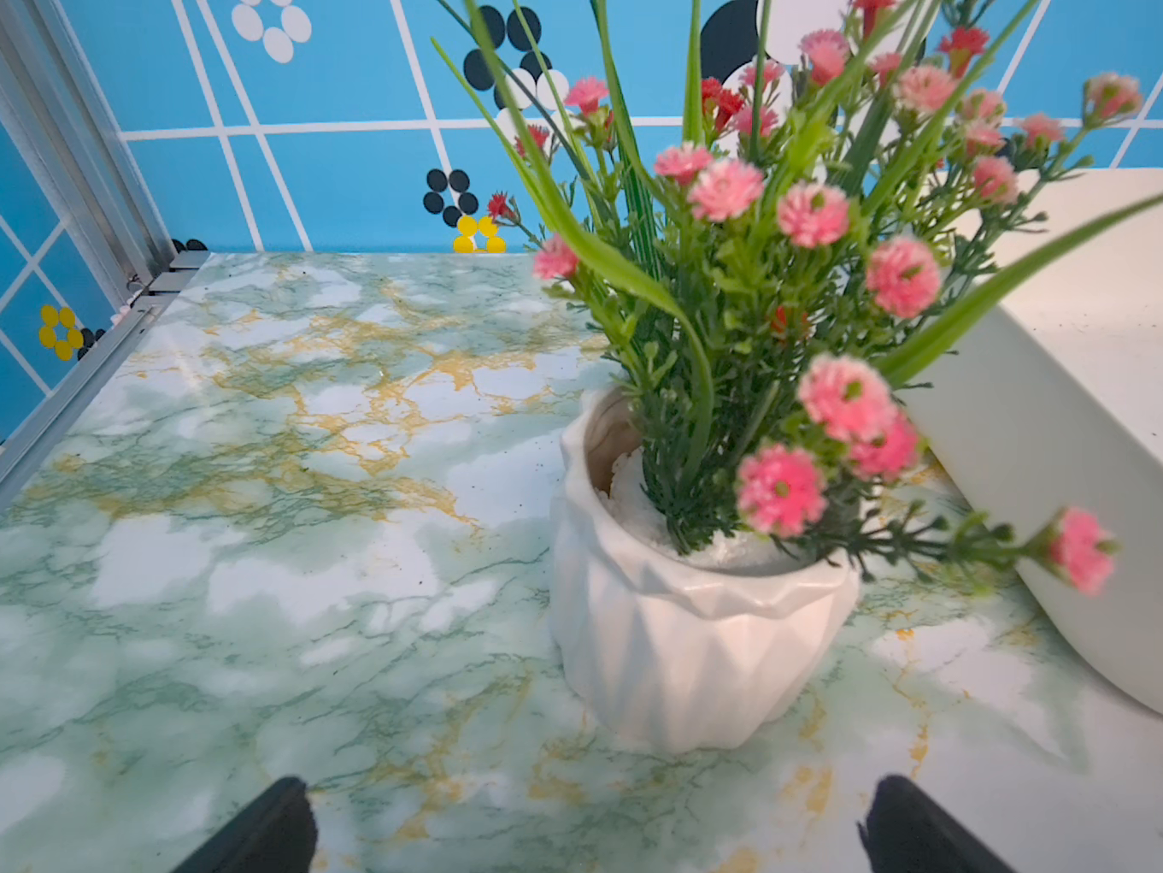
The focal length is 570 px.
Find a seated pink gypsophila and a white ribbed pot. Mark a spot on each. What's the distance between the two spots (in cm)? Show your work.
Seated pink gypsophila: at (783, 504), depth ≈ 7.2 cm
White ribbed pot: at (691, 650), depth ≈ 14.1 cm
Offset in the image plane ≈ 3.6 cm
Depth offset = 14.1 - 7.2 = 6.9 cm
Distance = √(offset in the image plane² + depth offset²) = √(3.6² + 6.9²) = 7.8 cm
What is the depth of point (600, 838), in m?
0.165
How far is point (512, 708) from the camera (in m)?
0.189
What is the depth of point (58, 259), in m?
0.357
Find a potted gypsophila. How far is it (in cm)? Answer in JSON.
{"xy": [771, 262], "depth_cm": 8.8}
